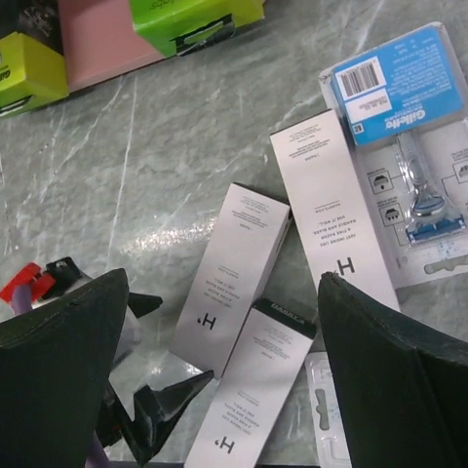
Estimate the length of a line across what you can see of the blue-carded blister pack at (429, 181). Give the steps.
Physical size ≈ 18.8 cm
Edges: (380, 46), (463, 271)
Size in pixels = √((463 − 380)² + (271 − 46)²) = 240 px
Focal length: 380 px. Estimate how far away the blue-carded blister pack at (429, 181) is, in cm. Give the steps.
Distance from the camera = focal length × physical size / size in pixels = 380 × 18.8 / 240 = 29.8 cm
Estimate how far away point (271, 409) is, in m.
0.315
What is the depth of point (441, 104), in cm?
28.4
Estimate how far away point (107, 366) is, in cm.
12.6
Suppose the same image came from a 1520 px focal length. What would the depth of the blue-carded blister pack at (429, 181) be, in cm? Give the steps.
Distance from the camera = focal length × physical size / size in pixels = 1520 × 18.8 / 240 = 119.1 cm
